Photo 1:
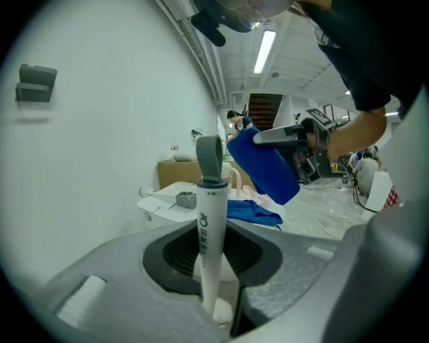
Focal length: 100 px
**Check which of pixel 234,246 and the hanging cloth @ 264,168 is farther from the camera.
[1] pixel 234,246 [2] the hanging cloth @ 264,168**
2

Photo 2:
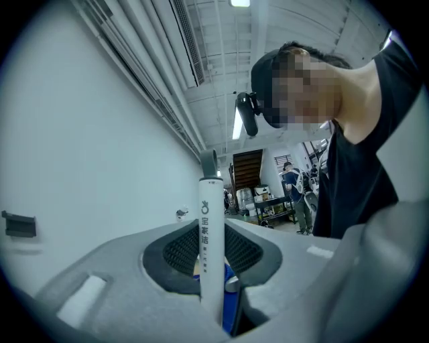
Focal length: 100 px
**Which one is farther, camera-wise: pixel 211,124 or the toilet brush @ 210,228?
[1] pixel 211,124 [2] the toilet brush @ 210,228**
1

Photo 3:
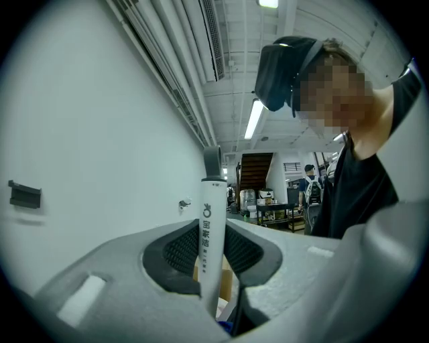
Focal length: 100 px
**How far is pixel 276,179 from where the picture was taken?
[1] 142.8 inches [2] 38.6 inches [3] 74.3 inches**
1

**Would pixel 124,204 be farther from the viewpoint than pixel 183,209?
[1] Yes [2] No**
2

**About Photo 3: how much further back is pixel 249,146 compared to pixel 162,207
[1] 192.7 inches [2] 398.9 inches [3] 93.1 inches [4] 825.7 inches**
3

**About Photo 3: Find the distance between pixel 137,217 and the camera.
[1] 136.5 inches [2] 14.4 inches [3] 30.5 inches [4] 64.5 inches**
3

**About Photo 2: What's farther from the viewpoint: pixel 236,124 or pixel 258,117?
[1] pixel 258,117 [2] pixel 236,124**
1

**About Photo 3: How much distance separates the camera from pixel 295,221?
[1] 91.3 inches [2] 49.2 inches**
1

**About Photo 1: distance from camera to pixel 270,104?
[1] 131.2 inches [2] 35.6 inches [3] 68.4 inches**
1

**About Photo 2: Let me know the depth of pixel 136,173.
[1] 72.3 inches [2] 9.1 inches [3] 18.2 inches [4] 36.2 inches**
4

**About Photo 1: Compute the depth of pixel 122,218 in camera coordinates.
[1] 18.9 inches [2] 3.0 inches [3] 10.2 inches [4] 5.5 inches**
1

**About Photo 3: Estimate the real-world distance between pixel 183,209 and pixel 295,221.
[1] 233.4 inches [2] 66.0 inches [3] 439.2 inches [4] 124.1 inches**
4

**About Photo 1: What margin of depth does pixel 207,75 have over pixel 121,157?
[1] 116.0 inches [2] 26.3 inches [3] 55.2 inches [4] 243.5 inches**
3

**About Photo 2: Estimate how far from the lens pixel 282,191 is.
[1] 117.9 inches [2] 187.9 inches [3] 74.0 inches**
1

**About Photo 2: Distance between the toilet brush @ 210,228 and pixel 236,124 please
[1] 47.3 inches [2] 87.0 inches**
2

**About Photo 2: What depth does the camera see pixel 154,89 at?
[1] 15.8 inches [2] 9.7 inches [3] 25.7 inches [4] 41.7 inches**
4

